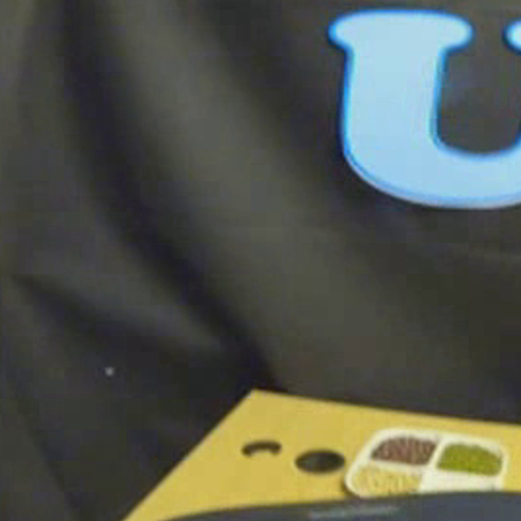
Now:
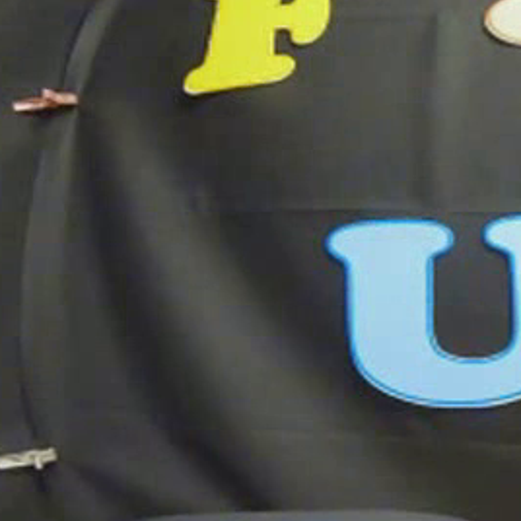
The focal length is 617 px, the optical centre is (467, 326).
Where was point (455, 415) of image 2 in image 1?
[447, 214]
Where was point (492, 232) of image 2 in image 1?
[516, 32]
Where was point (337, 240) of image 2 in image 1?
[342, 27]
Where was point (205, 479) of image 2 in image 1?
[156, 278]
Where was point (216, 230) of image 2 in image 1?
[202, 9]
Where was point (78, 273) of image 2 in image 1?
[37, 61]
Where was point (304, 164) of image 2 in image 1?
out of view
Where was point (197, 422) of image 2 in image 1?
[161, 220]
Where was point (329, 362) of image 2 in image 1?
[314, 153]
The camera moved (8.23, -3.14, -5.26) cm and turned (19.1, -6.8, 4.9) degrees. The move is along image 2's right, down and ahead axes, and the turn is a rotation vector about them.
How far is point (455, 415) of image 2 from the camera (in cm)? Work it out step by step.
In image 1: (447, 214)
Lens distortion: too large to triangulate
Depth by eye ≈ 81.3 cm
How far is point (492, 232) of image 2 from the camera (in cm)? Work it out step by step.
In image 1: (516, 32)
Lens distortion: too large to triangulate
Depth by eye ≈ 78.5 cm
